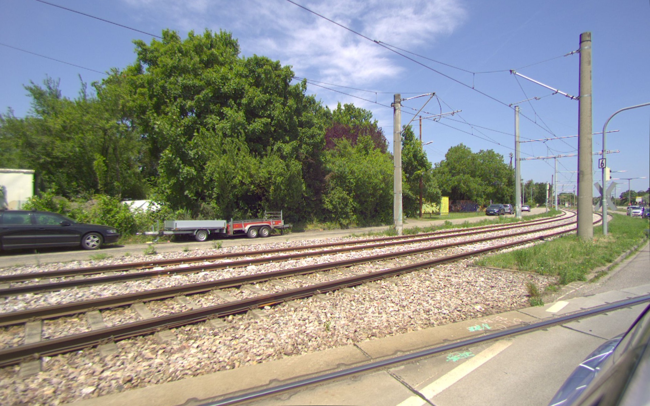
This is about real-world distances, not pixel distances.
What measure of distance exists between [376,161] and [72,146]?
18532 millimetres

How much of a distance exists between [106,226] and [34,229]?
211cm

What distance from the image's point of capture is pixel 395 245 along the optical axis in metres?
13.2

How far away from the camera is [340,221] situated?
78.9 ft

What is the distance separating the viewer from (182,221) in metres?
14.5

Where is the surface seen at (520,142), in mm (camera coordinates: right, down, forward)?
(19723, -5322, 33145)

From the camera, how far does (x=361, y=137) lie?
91.9 feet

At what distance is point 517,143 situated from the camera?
109ft

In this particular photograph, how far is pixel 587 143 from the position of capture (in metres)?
12.1

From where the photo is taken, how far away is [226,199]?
1717 cm

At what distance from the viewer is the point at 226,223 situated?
1579cm

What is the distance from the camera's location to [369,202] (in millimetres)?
26002

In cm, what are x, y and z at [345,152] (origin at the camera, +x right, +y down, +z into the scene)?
(194, -349, 2633)

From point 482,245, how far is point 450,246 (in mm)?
1756

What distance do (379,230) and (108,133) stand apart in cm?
1601

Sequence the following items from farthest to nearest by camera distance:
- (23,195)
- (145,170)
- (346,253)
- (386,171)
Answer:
(145,170), (386,171), (23,195), (346,253)

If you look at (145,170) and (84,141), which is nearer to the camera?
(84,141)

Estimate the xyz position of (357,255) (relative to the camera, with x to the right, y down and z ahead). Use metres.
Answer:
(1.17, 1.72, 10.72)

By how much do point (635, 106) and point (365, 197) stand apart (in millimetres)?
15634

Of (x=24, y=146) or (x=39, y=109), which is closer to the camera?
(x=39, y=109)

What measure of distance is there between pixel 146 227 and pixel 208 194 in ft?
10.9

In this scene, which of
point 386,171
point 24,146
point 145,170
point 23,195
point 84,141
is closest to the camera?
point 23,195

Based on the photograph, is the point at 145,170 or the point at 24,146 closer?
the point at 24,146
